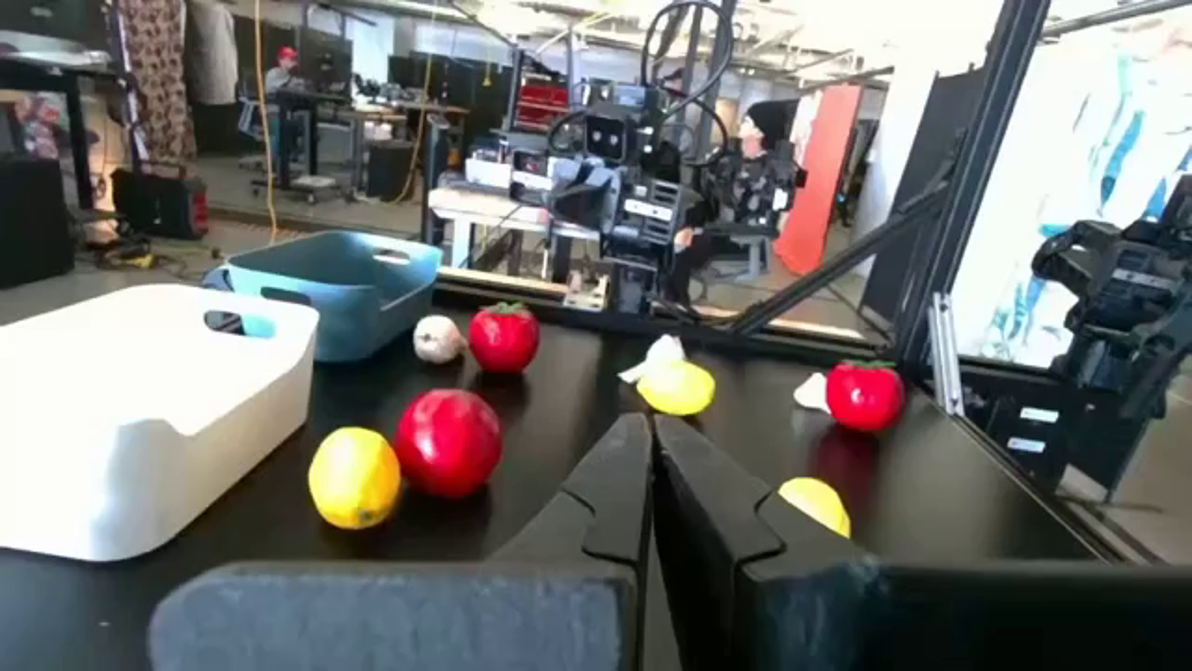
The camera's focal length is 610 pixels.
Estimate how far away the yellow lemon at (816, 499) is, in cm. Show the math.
Actual span ≈ 4.1 cm
Endpoints: (789, 481), (848, 520)
Span in pixels = sqrt((848 - 789)^2 + (520 - 481)^2) = 71 px
Depth = focal length * actual span / span in pixels = 610 * 4.1 / 71 = 35.2 cm
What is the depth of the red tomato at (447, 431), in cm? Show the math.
Actual span ≈ 6.7 cm
Endpoints: (447, 390), (447, 496)
Span in pixels = 496 - 390 = 106 px
Depth = focal length * actual span / span in pixels = 610 * 6.7 / 106 = 38.6 cm
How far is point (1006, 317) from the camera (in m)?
2.782
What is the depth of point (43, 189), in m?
2.792
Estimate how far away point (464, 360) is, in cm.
59.3
